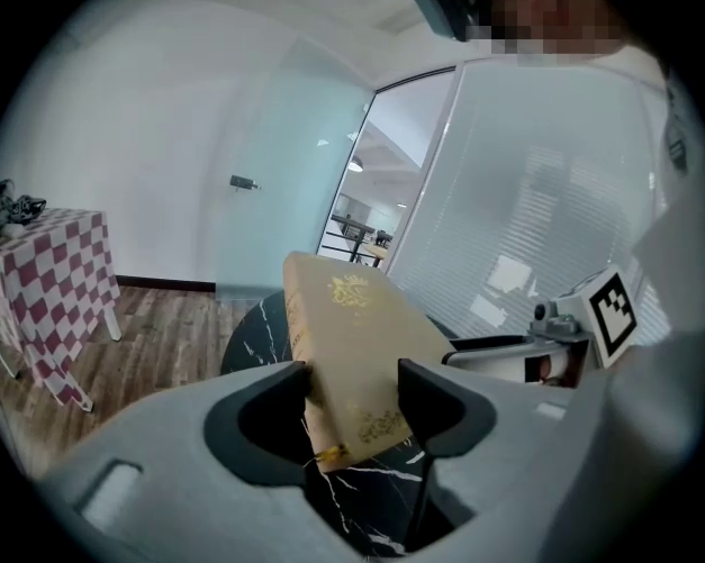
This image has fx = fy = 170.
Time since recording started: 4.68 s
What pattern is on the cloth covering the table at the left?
Red and white checks
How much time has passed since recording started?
4.68 s
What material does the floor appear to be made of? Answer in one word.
Wood
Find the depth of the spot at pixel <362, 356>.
about 10.8 centimetres
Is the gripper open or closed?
The gripper is partly open, with the book between its jaws.
